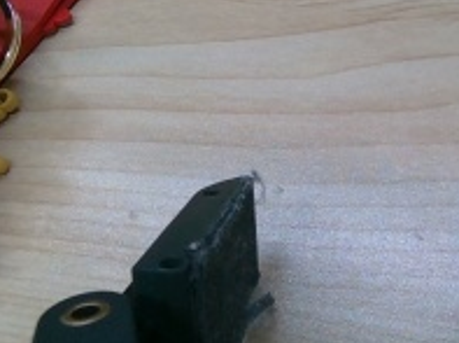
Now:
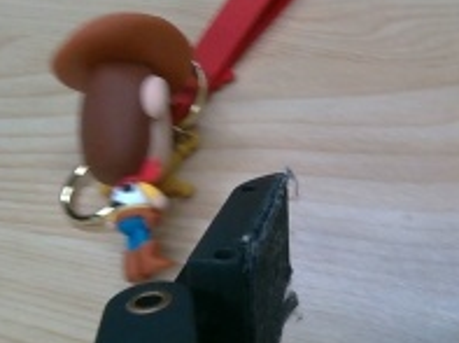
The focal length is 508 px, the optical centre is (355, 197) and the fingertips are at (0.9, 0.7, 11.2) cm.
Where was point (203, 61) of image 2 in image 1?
out of view
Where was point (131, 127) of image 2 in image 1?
out of view
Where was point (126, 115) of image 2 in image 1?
out of view
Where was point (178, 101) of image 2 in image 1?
out of view
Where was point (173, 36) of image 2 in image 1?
out of view
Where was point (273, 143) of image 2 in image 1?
[118, 102]
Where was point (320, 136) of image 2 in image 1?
[177, 93]
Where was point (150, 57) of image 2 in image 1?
out of view
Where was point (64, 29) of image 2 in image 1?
out of view
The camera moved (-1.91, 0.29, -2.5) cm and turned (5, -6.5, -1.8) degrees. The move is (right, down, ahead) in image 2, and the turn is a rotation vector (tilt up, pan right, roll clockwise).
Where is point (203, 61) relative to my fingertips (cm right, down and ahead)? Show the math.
Same point in image 1: out of view, so can't triangulate
Depth by eye ≈ 17.9 cm
Right of the camera = (x − centre x) × depth / focal length = (203 − 355) × 17.9 / 508 = -5.4 cm
Down from the camera = (y − centre y) × depth / focal length = (61 − 197) × 17.9 / 508 = -4.8 cm
From the fingertips = (right, down, depth) − fingertips = (-5.4, -4.8, 17.9) − (0.9, 0.7, 11.2) = (-6.3, -5.5, 6.7) cm
Between the fingers? no
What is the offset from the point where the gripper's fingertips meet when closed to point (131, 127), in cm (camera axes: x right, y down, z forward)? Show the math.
Same point in image 1: out of view, so can't triangulate
Depth by eye ≈ 13.2 cm
Right of the camera = (x − centre x) × depth / focal length = (131 − 355) × 13.2 / 508 = -5.8 cm
Down from the camera = (y − centre y) × depth / focal length = (127 − 197) × 13.2 / 508 = -1.8 cm
From the fingertips = (right, down, depth) − fingertips = (-5.8, -1.8, 13.2) − (0.9, 0.7, 11.2) = (-6.7, -2.5, 2.0) cm
Between the fingers? no
